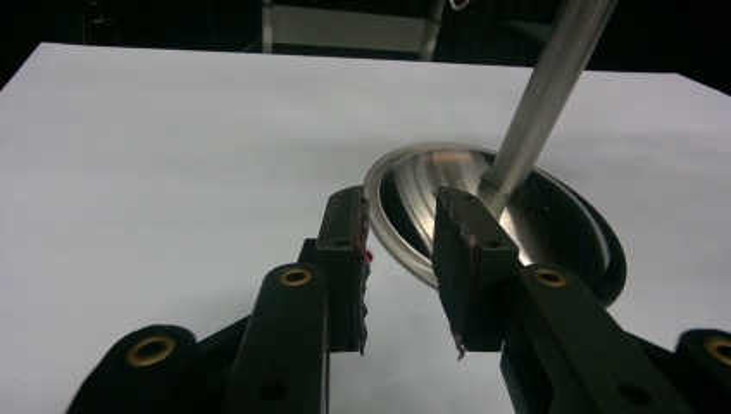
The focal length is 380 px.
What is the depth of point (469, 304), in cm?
7.8
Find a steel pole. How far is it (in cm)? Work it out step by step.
Pixel: (543, 95)
Edge pixels: (523, 93), (561, 112)
Size in pixels = sqrt((561 - 523)^2 + (112 - 93)^2) = 42 px
Physical size: about 1.9 cm
Distance from the camera = focal length * physical size / size in pixels = 380 * 1.9 / 42 = 17.2 cm
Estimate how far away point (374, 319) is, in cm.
14.5
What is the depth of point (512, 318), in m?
0.071
